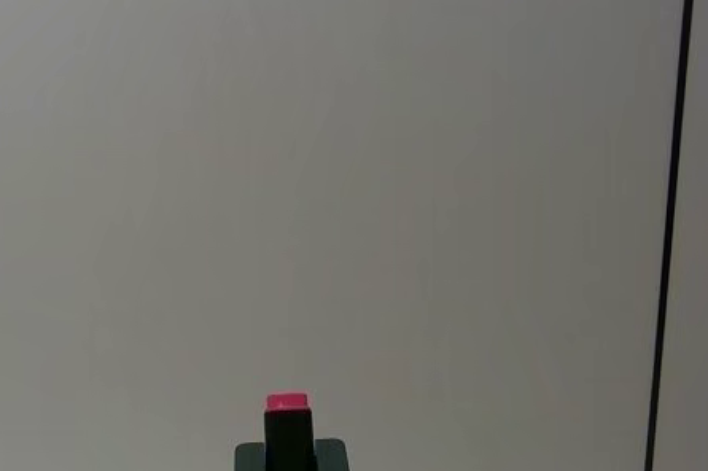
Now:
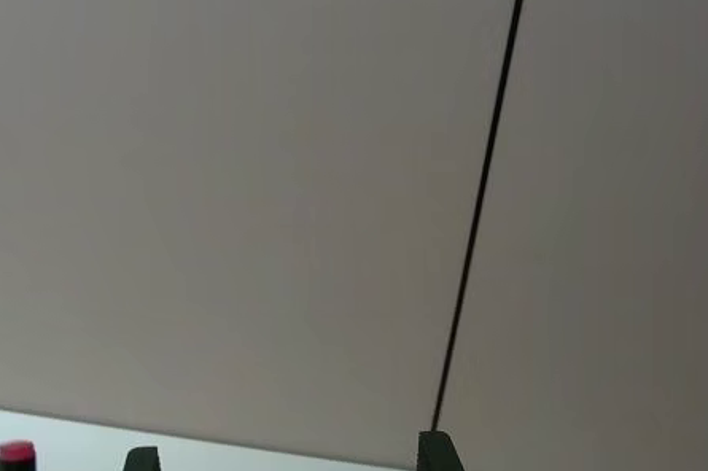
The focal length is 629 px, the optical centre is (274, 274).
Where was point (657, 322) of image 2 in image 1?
out of view
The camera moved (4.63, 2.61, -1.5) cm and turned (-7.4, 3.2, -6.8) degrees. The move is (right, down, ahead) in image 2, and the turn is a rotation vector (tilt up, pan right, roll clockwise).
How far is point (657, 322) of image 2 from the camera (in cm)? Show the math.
Same point in image 1: out of view, so can't triangulate
Depth ≈ 44.4 cm
